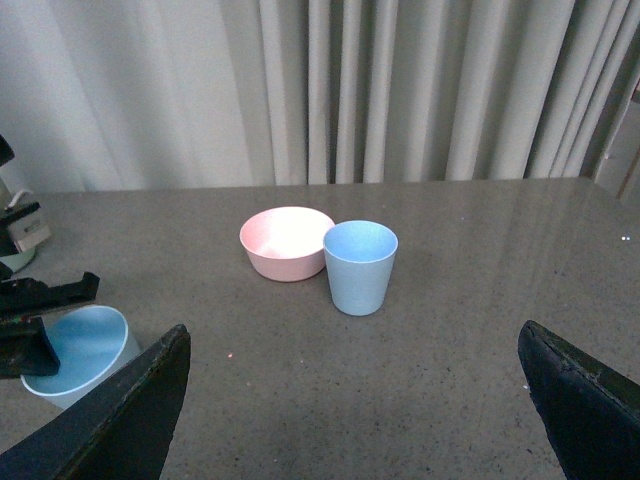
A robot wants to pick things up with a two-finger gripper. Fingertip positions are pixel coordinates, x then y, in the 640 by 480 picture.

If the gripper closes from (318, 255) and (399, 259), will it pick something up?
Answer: Yes

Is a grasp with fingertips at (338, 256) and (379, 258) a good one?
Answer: No

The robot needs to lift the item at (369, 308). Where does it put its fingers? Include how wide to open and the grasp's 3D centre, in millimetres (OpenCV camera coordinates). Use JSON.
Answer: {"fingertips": [[317, 260], [400, 264]], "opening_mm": 90, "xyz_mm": [41, 19, 430]}

